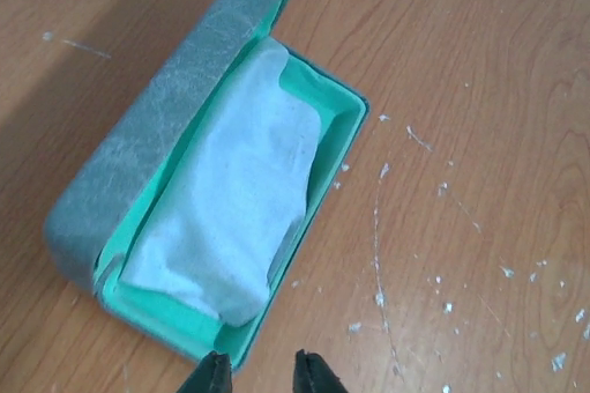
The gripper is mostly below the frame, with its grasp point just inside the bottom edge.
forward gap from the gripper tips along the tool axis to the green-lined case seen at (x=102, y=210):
3.5 cm
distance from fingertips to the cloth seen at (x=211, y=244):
9.3 cm
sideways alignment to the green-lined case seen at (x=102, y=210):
left by 4.2 cm
